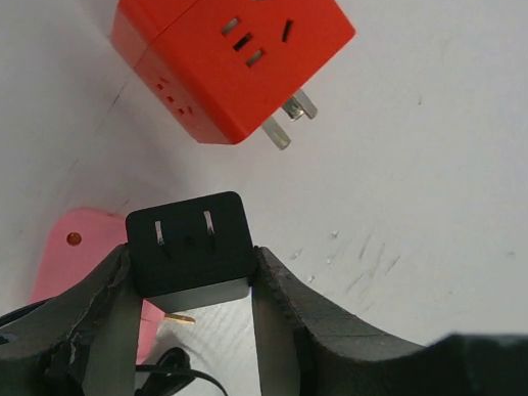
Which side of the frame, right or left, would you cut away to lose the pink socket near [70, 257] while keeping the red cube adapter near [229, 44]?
left

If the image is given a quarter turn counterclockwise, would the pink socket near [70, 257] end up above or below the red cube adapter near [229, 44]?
below

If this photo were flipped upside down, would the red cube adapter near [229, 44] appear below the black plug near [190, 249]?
yes

